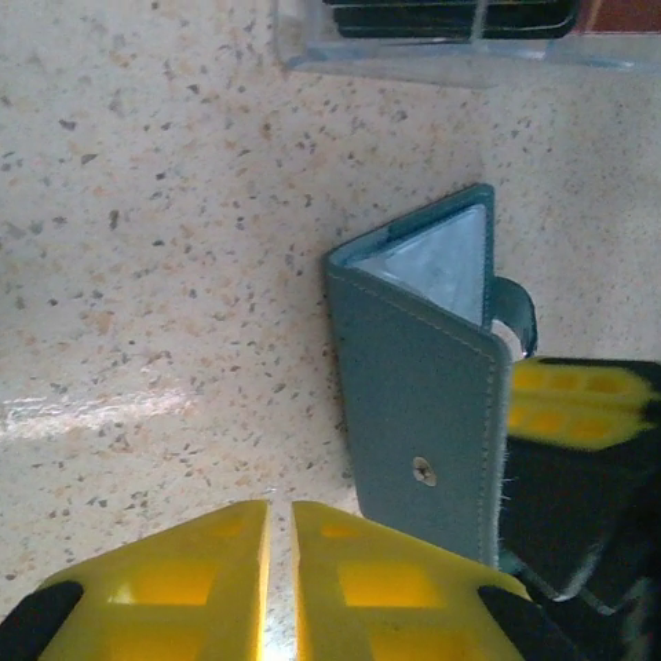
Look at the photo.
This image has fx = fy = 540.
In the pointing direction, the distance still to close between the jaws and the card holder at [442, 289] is 4.6 inches.
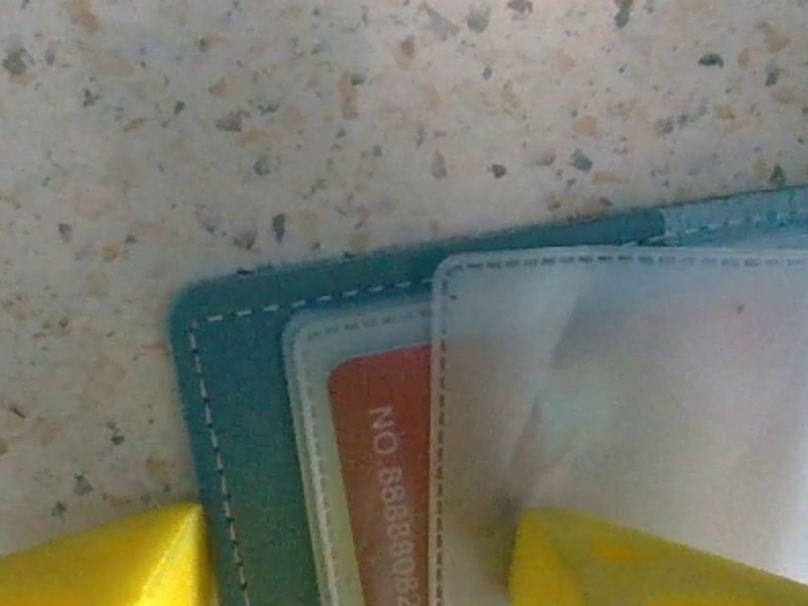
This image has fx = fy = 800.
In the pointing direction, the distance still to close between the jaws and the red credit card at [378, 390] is 0.3 inches.
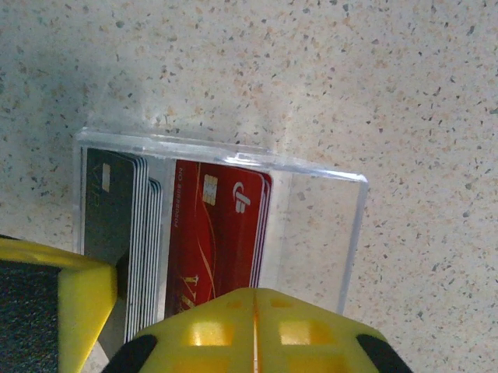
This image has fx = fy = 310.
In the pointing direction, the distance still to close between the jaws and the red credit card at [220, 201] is 1.2 inches.
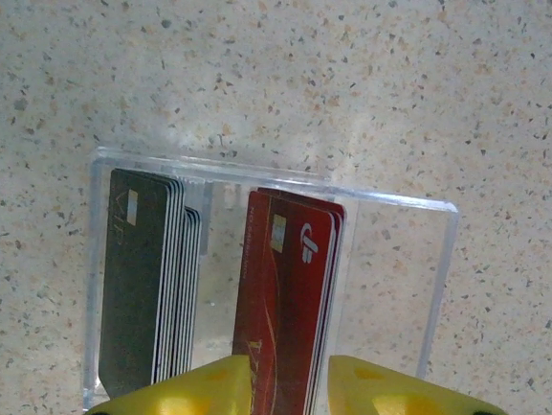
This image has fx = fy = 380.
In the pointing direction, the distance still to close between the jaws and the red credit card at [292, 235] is 1.1 inches.
